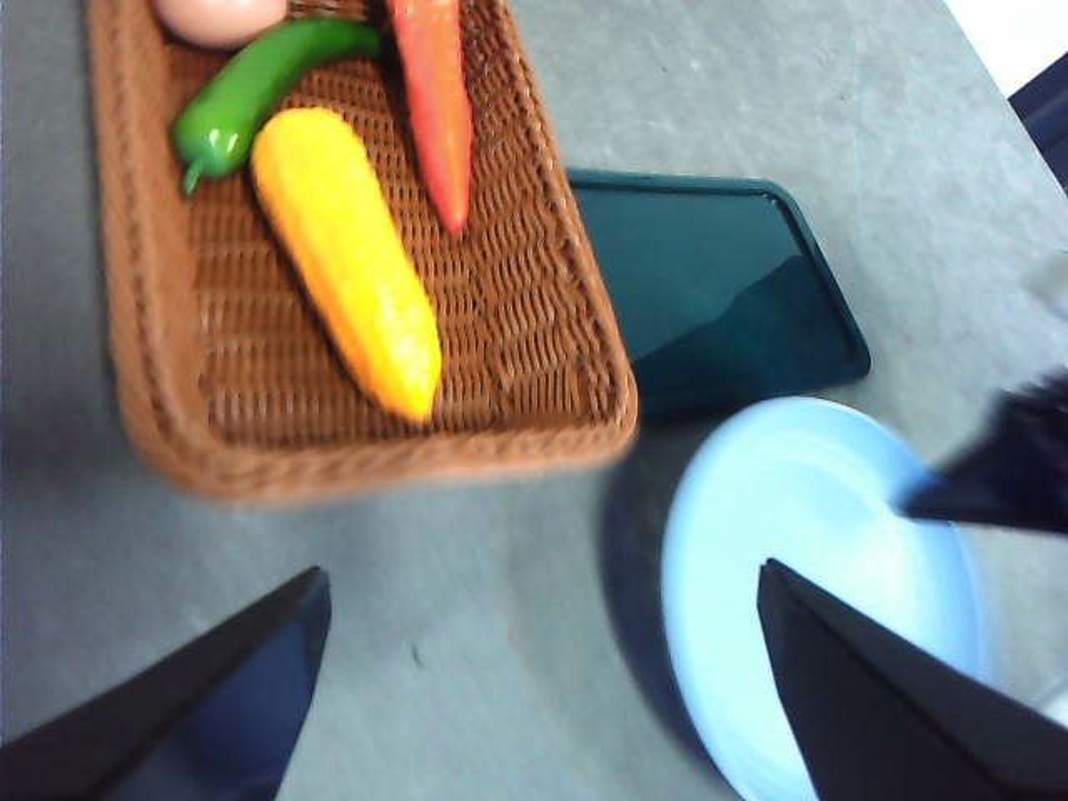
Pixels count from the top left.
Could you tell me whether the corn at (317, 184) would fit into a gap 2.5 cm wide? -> no
